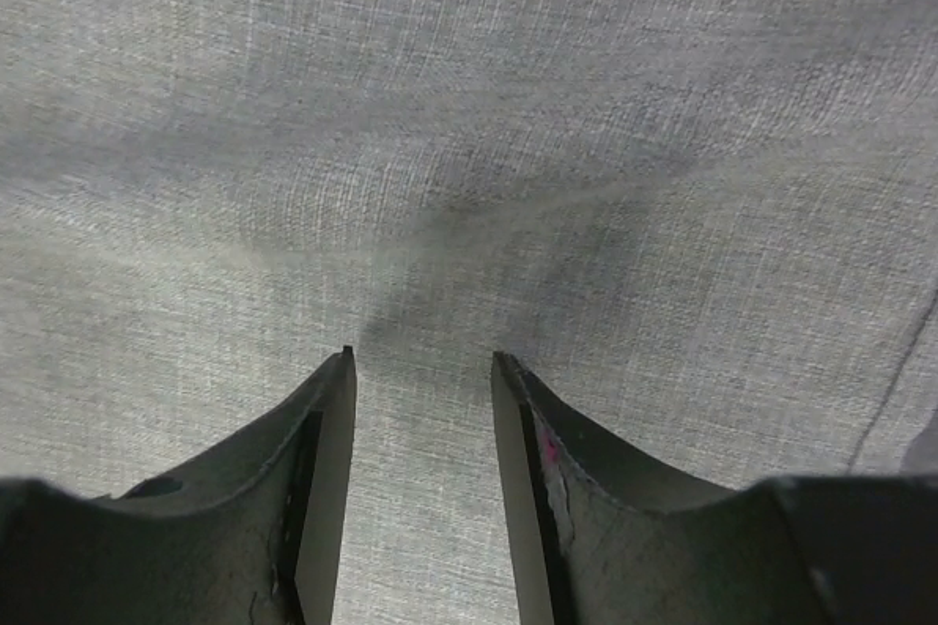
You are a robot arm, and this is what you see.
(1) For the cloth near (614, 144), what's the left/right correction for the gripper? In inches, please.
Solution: right by 1.6 inches
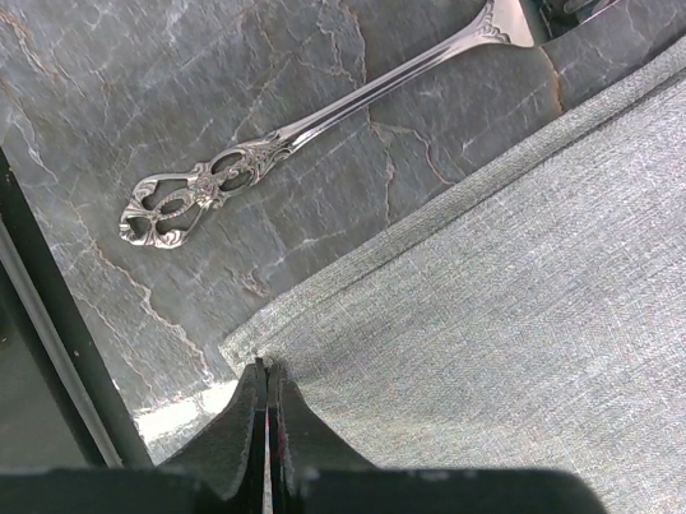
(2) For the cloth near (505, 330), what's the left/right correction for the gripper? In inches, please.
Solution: right by 3.2 inches
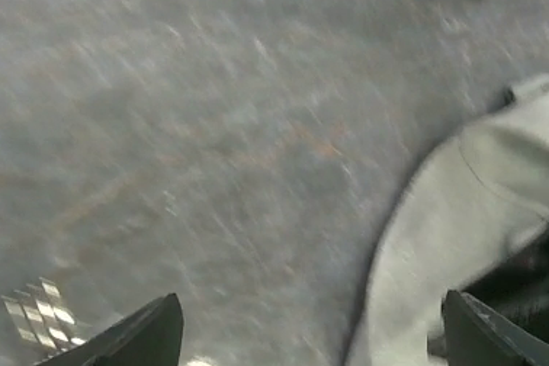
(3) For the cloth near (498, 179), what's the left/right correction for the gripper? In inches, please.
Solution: right by 6.0 inches
